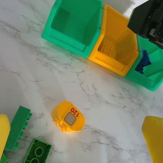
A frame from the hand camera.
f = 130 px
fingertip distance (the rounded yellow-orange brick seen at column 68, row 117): 0.15 metres
